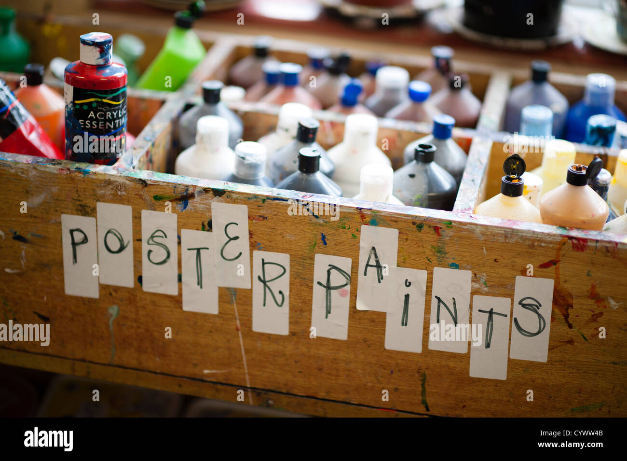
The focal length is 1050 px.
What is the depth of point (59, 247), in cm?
119.1
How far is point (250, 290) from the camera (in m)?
1.17
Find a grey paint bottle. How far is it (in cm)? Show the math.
Position in the image: (209, 110)
Edges: (179, 134), (225, 106)
Apparent size = √((225 − 179)² + (134 − 106)²) = 54 px
Physical size ≈ 6.8 cm
Distance = focal length × physical size ÷ apparent size = 1050 × 6.8 ÷ 54 = 132.2 cm
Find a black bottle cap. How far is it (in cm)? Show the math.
Position in the image: (513, 176)
Edges: (511, 196), (515, 153)
Apparent size = √((515 − 511)² + (196 − 153)²) = 43 px
Physical size ≈ 4.6 cm
Distance = focal length × physical size ÷ apparent size = 1050 × 4.6 ÷ 43 = 112.3 cm
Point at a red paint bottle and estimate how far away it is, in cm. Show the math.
Position in the image: (96, 104)
Edges: (94, 162), (96, 32)
Apparent size = √((96 − 94)² + (162 − 32)²) = 130 px
Physical size ≈ 14.2 cm
Distance = focal length × physical size ÷ apparent size = 1050 × 14.2 ÷ 130 = 114.7 cm
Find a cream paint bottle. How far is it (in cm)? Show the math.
Position in the image: (356, 152)
Edges: (344, 196), (367, 114)
Apparent size = √((367 − 344)² + (196 − 114)²) = 85 px
Physical size ≈ 10.2 cm
Distance = focal length × physical size ÷ apparent size = 1050 × 10.2 ÷ 85 = 126.0 cm
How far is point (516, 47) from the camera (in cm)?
165.3
